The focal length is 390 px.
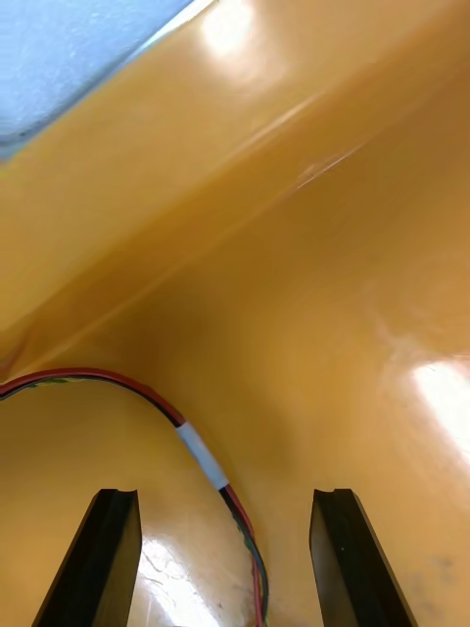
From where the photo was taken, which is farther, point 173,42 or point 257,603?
point 257,603

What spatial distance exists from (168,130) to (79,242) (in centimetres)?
4.1

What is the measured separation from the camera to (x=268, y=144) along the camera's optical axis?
0.352 ft

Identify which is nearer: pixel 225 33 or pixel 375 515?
pixel 225 33

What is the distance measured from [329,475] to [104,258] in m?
0.096

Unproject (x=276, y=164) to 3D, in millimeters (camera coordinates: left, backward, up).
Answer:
(-14, -108, 42)

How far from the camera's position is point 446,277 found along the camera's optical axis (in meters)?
0.111

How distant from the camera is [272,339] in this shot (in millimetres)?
115

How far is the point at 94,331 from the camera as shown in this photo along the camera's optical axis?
11.6 cm

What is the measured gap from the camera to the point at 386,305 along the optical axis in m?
0.112

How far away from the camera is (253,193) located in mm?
110

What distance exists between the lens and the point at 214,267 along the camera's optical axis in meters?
0.113

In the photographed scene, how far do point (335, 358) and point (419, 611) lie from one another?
3.67 inches

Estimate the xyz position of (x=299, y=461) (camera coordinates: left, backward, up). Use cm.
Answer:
(-2.3, -12.1, -4.7)

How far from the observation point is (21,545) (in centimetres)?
12.9

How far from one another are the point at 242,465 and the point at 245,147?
0.096 meters

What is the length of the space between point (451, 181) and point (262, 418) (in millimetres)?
87

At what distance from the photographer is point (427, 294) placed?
11.2cm

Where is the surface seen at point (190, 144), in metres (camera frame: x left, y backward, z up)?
(0.010, -0.108, 0.047)

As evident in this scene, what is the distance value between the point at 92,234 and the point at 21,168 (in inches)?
1.10
